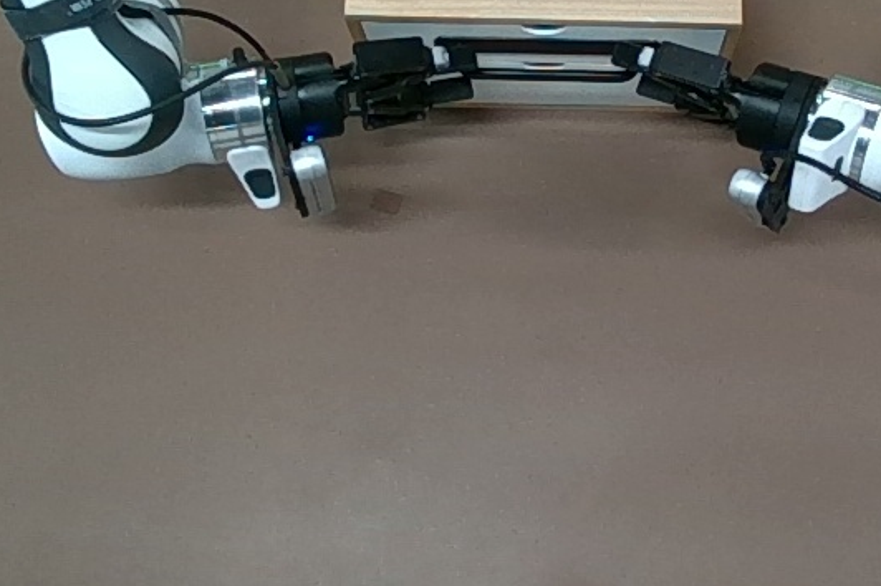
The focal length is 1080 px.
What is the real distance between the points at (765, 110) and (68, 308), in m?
0.708
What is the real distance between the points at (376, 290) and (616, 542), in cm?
33.5
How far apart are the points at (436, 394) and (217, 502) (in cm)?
22.5
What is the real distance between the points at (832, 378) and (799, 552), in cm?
16.6
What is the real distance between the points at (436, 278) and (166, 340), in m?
0.271
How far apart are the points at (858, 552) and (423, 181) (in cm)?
55.3
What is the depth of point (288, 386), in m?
1.049
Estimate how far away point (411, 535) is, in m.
1.004
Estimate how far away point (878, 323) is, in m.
1.067
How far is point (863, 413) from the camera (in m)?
1.039
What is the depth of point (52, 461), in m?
1.025
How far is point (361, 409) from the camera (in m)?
1.040
